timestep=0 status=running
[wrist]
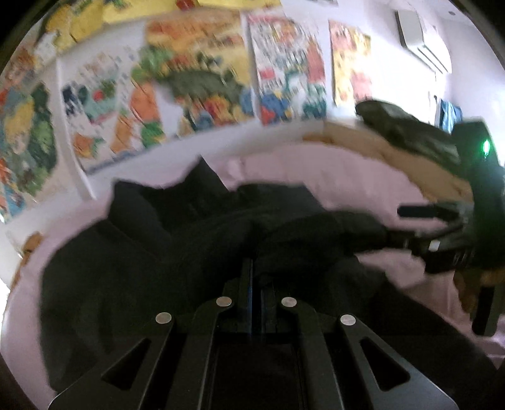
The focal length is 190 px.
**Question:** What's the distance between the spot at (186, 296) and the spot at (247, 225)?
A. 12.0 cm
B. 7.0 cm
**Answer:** B

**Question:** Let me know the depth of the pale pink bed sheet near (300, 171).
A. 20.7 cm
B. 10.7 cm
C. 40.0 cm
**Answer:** C

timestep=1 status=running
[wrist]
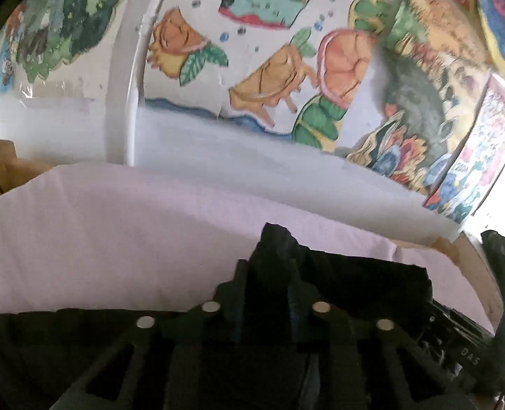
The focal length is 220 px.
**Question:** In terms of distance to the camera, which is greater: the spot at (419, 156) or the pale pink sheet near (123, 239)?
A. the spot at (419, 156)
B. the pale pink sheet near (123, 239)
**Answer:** A

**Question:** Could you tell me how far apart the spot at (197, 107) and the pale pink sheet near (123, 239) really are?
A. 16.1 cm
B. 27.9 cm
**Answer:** A

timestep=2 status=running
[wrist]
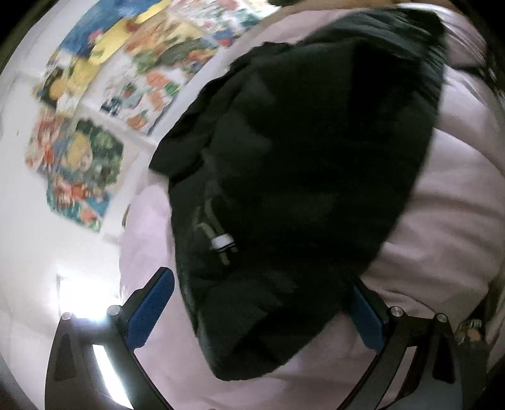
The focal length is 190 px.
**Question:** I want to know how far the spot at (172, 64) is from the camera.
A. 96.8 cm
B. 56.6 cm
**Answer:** B

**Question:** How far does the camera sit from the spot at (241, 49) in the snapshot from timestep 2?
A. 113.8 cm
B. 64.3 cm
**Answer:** B

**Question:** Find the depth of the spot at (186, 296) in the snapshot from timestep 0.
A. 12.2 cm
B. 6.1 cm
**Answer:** A

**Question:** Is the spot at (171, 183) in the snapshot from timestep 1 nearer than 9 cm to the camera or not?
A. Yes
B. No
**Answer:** B

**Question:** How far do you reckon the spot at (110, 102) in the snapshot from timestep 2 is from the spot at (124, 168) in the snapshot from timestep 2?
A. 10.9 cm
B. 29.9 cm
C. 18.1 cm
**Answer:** B

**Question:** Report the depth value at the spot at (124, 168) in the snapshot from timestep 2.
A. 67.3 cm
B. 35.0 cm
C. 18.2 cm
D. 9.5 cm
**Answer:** A

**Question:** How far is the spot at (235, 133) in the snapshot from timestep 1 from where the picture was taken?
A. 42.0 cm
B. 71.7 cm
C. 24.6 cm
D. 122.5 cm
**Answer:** C

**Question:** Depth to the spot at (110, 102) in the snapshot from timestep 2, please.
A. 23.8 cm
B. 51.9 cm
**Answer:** B

